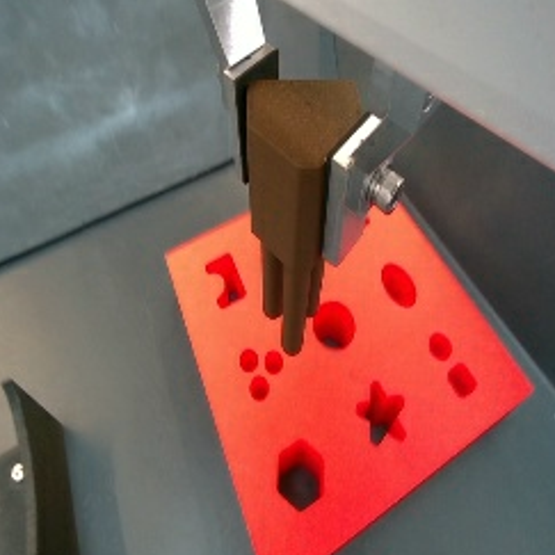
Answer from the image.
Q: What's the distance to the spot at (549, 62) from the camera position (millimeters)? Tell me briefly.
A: Relative to the camera, the spot at (549, 62) sits at a depth of 57mm.
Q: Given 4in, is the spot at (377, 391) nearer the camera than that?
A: No.
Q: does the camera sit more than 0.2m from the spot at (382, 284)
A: Yes.
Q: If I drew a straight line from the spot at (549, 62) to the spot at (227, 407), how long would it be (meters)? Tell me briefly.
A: Taking depth into account, the spot at (549, 62) and the spot at (227, 407) are 0.249m apart.
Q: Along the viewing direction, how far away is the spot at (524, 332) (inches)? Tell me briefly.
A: From the lens, the spot at (524, 332) is about 13.4in away.
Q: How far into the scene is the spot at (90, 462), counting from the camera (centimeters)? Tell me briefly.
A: The spot at (90, 462) has a depth from the camera of 30.0cm.
